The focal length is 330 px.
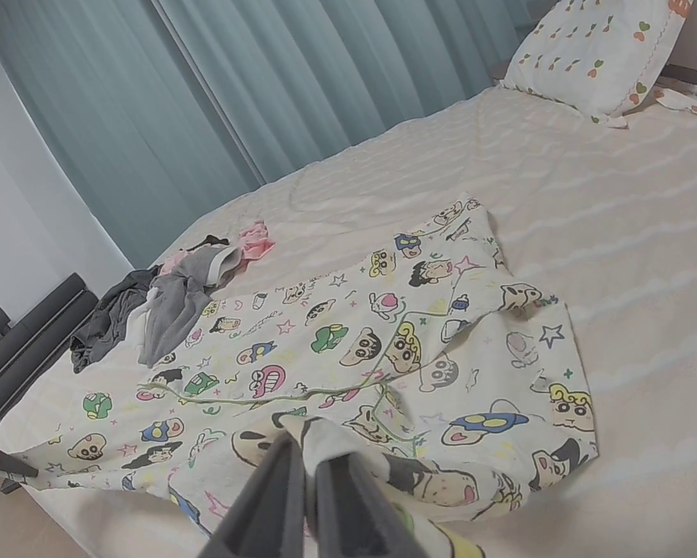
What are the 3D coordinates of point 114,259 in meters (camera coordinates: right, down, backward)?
(-1.987, -0.143, -2.392)

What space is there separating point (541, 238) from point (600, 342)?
0.170 metres

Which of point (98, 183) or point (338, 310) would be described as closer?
point (338, 310)

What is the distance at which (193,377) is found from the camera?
44.6cm

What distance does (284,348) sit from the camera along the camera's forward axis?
0.422 m

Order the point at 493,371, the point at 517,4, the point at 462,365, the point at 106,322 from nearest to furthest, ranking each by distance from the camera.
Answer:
the point at 493,371
the point at 462,365
the point at 106,322
the point at 517,4

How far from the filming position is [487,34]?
1.250 m

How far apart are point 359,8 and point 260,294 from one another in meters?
1.421

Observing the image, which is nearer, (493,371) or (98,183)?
(493,371)

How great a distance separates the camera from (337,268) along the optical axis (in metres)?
0.547

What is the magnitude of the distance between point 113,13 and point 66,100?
0.789 meters

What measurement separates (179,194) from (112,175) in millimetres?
624

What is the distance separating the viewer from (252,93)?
1525 mm

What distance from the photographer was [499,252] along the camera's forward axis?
0.381 metres

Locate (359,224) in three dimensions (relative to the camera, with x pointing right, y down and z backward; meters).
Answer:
(0.022, -0.108, -0.652)

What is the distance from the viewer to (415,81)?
4.579 ft

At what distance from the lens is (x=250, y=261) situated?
774 millimetres

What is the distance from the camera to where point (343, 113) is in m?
1.531

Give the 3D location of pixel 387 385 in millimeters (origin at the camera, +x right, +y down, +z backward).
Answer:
(38, 101, -311)

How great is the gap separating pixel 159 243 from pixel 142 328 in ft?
6.608

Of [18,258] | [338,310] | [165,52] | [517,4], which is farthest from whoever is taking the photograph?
[18,258]

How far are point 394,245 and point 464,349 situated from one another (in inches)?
8.75

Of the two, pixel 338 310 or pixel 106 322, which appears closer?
pixel 338 310
